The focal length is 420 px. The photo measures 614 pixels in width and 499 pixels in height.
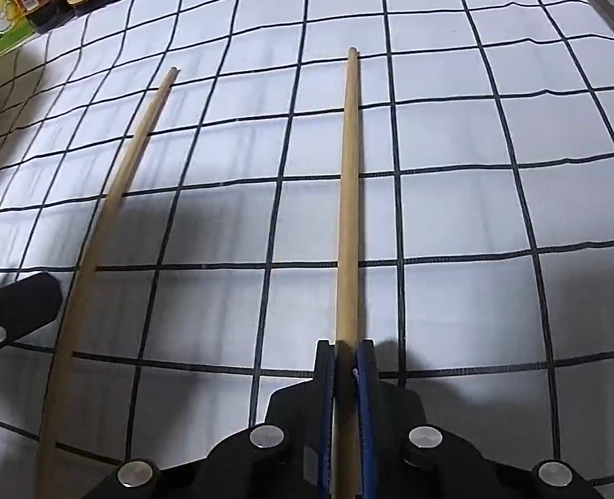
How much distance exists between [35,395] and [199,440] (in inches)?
3.32

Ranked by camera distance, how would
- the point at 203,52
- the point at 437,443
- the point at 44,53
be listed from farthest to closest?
1. the point at 44,53
2. the point at 203,52
3. the point at 437,443

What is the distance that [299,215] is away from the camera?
158 millimetres

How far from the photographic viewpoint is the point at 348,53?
0.654ft

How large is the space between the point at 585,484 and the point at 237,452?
0.065m

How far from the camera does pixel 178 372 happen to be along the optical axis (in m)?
0.137

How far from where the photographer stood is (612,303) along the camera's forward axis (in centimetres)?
10.7

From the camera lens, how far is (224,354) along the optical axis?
137 mm

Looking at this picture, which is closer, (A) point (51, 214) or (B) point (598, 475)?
(B) point (598, 475)

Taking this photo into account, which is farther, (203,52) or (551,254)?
(203,52)

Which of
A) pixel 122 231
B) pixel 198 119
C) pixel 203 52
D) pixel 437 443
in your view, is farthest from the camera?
pixel 203 52

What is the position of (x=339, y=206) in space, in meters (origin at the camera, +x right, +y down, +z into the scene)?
(0.012, -0.016, 0.155)

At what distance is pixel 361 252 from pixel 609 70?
0.150 metres

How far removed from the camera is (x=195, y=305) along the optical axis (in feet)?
0.487

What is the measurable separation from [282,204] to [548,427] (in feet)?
0.405

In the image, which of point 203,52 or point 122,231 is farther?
point 203,52

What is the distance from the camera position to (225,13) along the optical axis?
0.237m

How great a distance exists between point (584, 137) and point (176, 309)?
6.90 inches

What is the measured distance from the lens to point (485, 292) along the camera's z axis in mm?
126

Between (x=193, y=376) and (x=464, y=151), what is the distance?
0.434 feet

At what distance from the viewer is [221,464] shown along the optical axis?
67mm

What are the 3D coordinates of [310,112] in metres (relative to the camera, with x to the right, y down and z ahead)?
(0.001, -0.063, 0.184)

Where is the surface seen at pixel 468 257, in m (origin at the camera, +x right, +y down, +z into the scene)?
(0.054, 0.003, 0.133)
